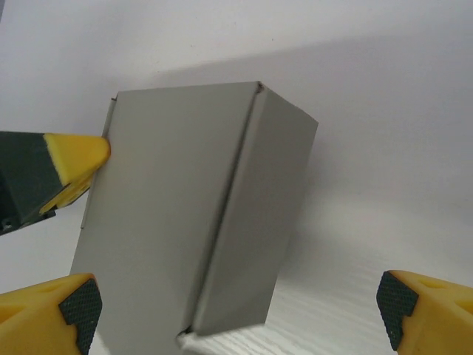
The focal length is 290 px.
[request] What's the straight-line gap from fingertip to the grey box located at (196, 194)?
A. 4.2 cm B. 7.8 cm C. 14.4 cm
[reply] A. 4.2 cm
